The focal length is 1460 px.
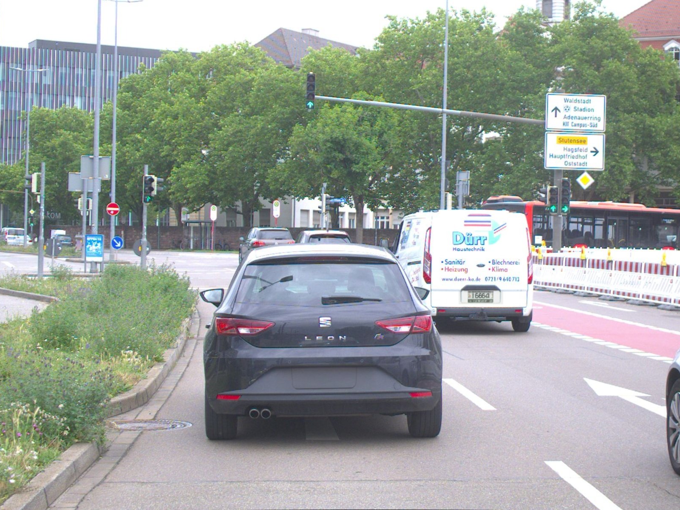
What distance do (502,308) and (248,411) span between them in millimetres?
13204

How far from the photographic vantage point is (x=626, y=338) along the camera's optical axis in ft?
73.2

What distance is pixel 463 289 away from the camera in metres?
22.5

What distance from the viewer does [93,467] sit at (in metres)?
9.18

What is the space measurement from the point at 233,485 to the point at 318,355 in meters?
1.15

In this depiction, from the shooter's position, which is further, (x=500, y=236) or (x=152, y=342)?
(x=500, y=236)

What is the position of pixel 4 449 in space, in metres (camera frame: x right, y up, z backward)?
(-1.92, -1.11, -8.37)

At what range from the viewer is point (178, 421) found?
39.2 ft

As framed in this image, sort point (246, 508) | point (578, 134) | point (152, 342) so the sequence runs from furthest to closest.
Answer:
point (578, 134) > point (152, 342) > point (246, 508)

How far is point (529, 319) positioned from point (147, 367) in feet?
32.6

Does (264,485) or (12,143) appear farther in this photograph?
(12,143)

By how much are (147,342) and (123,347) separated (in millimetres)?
272

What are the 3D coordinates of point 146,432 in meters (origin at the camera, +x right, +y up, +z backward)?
(-1.49, -1.36, -11.24)

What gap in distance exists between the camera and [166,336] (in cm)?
1603

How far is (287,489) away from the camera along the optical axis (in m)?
8.55

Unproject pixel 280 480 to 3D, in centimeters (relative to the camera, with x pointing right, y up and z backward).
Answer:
(-36, -138, -898)

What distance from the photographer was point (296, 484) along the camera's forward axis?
29.2 feet

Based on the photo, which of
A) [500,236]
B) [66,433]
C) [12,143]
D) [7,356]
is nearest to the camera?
[66,433]

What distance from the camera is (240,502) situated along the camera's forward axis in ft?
26.9

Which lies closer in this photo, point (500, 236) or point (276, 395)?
point (276, 395)

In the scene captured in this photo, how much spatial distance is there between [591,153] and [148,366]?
3285cm

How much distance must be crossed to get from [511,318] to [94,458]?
556 inches

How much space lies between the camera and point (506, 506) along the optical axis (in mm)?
8019
